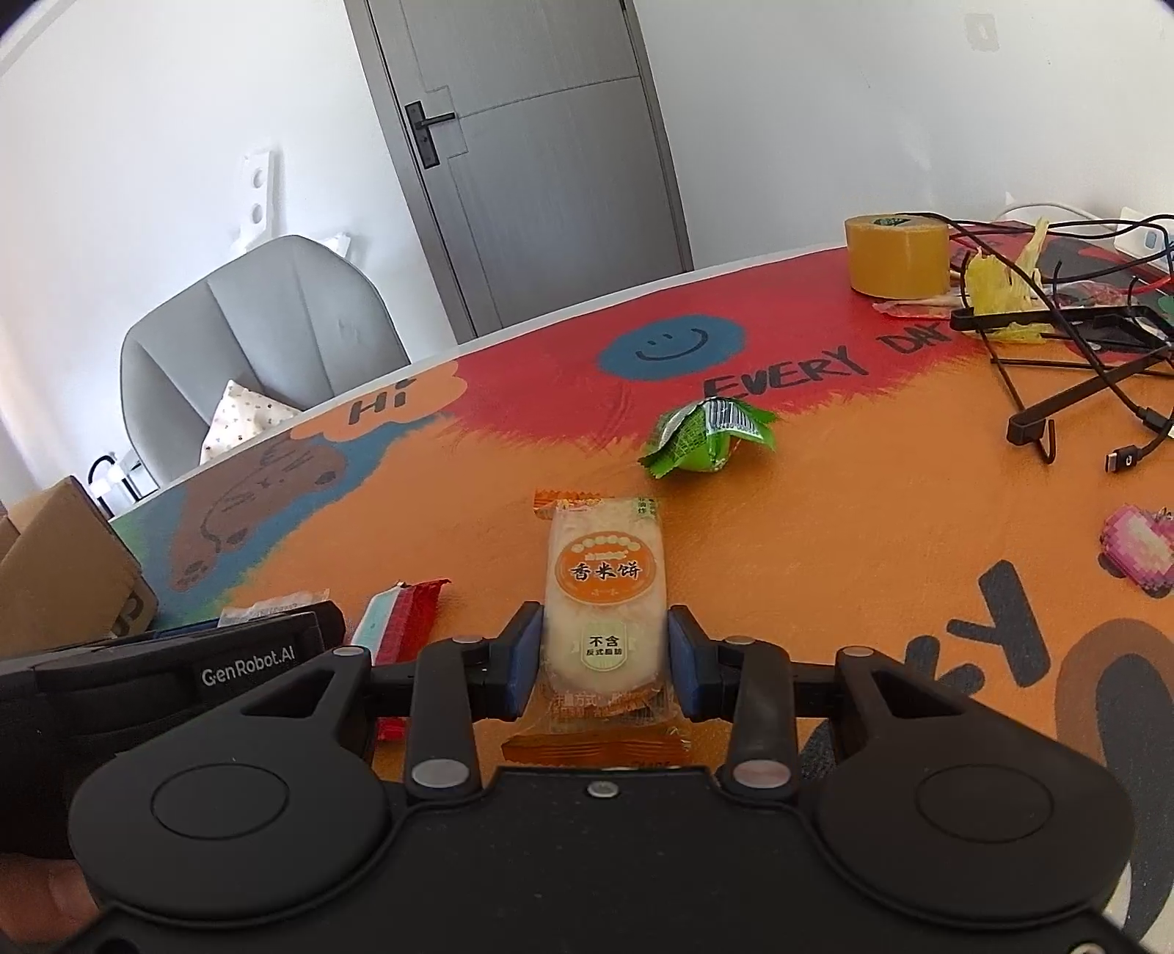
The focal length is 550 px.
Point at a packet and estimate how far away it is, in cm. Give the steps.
Location: (698, 435)
Endpoints: (698, 400), (716, 470)
Span in pixels = √((716 - 698)² + (470 - 400)²) = 72 px
Real span ≈ 2.9 cm
Depth = focal length × real span / span in pixels = 550 × 2.9 / 72 = 22.2 cm
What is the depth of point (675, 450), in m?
0.207
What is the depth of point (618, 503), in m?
0.163
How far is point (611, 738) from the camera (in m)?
0.117
